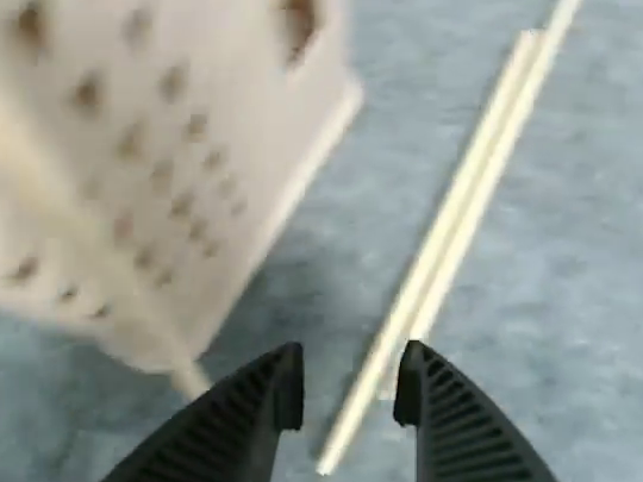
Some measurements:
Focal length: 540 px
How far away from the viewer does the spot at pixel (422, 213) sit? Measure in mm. 198
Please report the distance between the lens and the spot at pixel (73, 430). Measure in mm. 180
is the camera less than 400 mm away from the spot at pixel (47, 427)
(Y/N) Y
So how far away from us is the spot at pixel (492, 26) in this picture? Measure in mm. 225
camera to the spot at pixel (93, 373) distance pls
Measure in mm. 187
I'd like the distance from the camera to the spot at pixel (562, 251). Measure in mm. 189
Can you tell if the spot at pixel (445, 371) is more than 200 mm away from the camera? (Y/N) N
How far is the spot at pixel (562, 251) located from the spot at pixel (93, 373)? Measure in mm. 169
